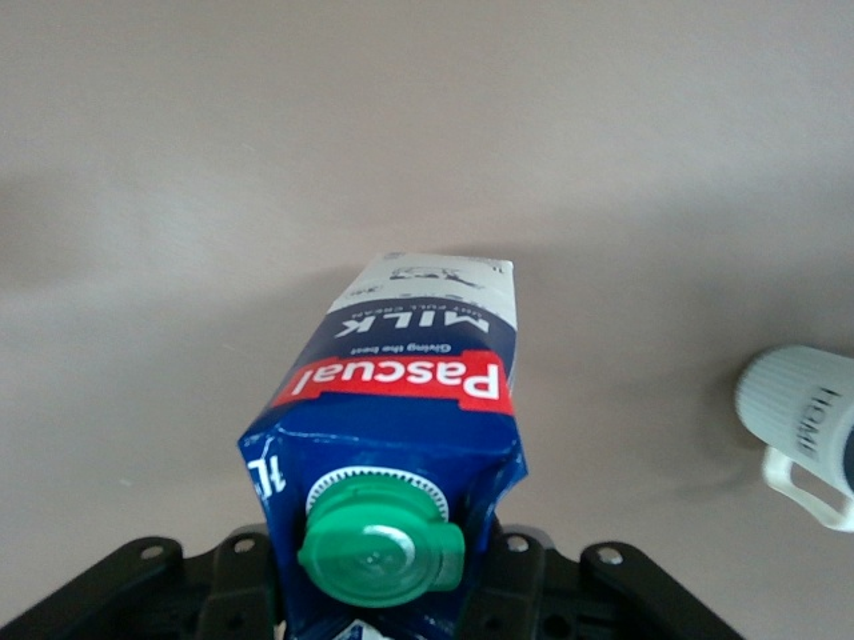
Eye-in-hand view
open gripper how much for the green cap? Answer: 3.4 centimeters
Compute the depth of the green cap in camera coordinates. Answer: 10.6 centimeters
